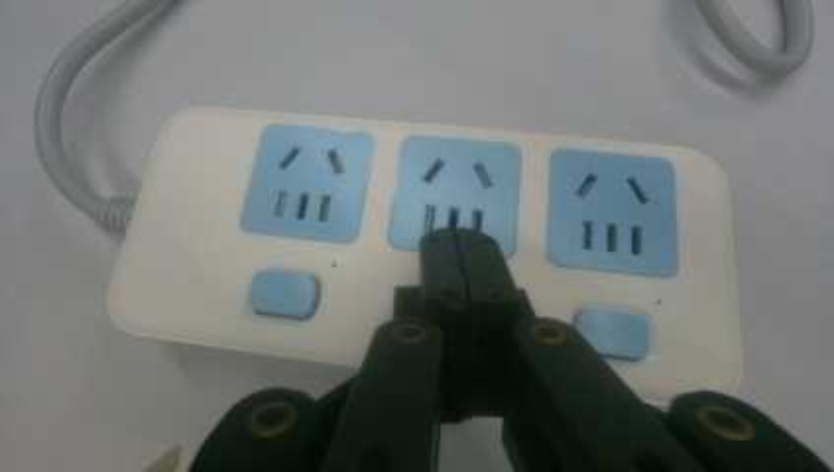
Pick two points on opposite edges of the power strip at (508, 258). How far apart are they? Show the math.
Actual size ~ 16.5 cm
Endpoints: (133, 219), (734, 282)
Apparent size = sqrt((734 - 133)**2 + (282 - 219)**2) = 604 px
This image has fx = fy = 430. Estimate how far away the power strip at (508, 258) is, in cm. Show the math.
Depth = focal length * actual size / apparent size = 430 * 16.5 / 604 = 11.7 cm
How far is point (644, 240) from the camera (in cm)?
11.3
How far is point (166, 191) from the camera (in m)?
0.12
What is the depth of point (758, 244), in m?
0.14
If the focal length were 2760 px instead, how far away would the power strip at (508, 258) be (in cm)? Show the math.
Depth = focal length * actual size / apparent size = 2760 * 16.5 / 604 = 75.4 cm
